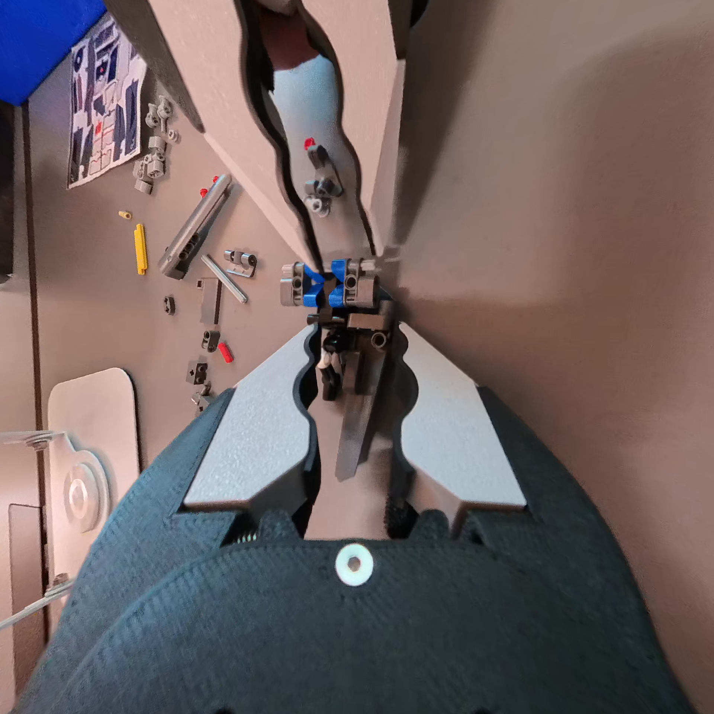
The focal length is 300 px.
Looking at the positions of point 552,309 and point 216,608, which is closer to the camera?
point 216,608

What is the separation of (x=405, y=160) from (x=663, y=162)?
0.10 metres

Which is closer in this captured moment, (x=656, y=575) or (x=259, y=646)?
(x=259, y=646)

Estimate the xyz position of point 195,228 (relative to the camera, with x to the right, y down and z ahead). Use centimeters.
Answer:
(-11.4, -9.1, 21.1)

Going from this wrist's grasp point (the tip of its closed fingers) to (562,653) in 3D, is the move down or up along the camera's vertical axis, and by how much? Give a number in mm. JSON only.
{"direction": "down", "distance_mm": 55}

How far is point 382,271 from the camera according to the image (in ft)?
0.52

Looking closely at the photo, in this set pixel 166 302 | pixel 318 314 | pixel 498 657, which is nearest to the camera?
pixel 498 657

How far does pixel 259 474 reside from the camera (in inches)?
2.66

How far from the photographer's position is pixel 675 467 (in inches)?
4.17

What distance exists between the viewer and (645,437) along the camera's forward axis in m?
0.11

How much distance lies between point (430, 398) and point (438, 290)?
74 millimetres

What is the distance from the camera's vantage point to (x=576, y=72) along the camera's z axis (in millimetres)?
122

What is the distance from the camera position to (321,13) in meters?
0.09

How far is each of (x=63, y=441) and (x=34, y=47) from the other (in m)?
0.42

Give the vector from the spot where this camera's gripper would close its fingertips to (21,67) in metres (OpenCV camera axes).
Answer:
(-0.381, -0.313, 0.188)

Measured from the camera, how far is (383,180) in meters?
0.12

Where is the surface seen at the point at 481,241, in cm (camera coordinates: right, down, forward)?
(5.7, -5.3, 13.7)

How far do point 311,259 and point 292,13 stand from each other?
0.10 metres

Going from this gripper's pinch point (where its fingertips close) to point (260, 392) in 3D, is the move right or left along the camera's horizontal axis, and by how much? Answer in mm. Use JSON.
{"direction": "left", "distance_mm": 30}

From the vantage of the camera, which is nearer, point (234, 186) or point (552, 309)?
point (552, 309)

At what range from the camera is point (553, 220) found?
12.4cm

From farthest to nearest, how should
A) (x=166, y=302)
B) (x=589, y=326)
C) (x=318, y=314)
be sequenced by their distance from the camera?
(x=166, y=302) → (x=318, y=314) → (x=589, y=326)

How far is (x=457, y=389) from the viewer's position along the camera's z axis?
9.2cm

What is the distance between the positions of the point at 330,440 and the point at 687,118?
0.20 metres

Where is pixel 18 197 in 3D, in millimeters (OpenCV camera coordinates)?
(-442, -208, 391)

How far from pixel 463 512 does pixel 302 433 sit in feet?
0.14

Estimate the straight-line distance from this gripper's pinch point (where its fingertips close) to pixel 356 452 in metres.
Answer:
0.07
